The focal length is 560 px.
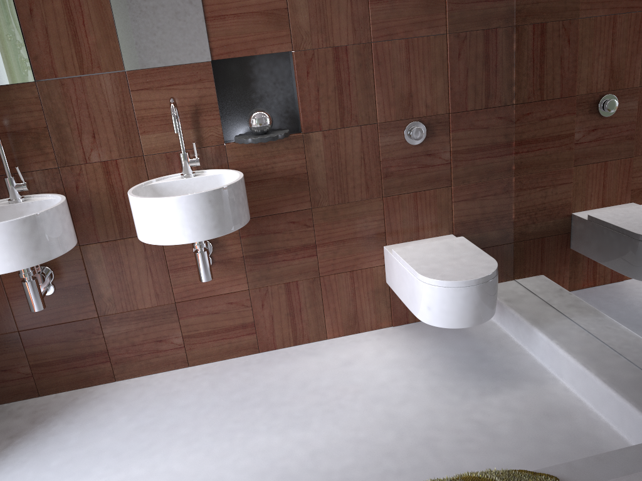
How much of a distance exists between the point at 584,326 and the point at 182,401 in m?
1.61

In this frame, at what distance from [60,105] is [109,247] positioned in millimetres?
568

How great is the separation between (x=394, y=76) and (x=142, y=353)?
1585 mm

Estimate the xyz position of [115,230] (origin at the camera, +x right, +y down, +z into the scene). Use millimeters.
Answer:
(-824, -39, 2225)

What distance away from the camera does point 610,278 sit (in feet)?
6.44

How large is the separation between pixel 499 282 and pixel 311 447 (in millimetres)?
1268

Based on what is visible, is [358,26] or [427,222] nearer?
[358,26]

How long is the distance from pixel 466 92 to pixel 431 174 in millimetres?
368

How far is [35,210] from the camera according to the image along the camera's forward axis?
2.06 metres

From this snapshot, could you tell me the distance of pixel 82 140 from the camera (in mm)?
2098

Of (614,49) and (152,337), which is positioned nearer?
(614,49)

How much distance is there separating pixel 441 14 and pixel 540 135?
2.05ft

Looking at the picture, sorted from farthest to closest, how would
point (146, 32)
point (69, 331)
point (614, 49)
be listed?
point (69, 331)
point (146, 32)
point (614, 49)

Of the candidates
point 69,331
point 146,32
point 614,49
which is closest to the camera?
point 614,49

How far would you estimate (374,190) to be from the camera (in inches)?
94.2

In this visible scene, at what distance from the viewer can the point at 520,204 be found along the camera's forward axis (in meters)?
2.49

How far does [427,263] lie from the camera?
2.17m

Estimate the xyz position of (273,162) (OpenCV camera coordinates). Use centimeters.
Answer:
(-20, -32, 227)

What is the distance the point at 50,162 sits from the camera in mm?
2100

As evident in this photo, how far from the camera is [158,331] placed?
94.2 inches

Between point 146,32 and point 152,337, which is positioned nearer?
point 146,32

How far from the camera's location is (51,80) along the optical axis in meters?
2.02

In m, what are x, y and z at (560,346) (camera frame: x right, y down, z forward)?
(0.90, 0.40, 2.09)
